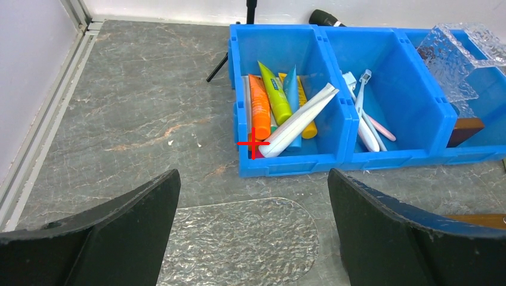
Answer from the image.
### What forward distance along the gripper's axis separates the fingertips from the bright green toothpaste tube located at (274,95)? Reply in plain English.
Looking down the gripper's axis, the fingertips are behind the bright green toothpaste tube located at (274,95) by 25 cm.

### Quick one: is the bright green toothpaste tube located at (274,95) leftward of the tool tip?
No

